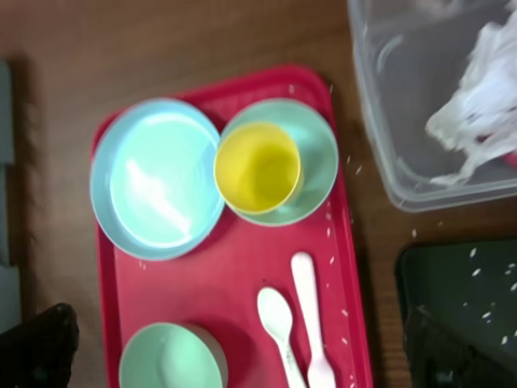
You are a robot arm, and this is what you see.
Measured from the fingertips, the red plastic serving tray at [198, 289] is 31.7 centimetres away.
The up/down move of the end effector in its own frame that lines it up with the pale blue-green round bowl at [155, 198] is 11.1 centimetres down.
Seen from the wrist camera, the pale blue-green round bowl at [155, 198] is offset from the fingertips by 10.5 centimetres to the left.
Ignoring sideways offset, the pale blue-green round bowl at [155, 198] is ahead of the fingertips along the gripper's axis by 31.0 centimetres.
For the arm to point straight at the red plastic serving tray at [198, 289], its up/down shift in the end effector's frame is 19.5 centimetres down.
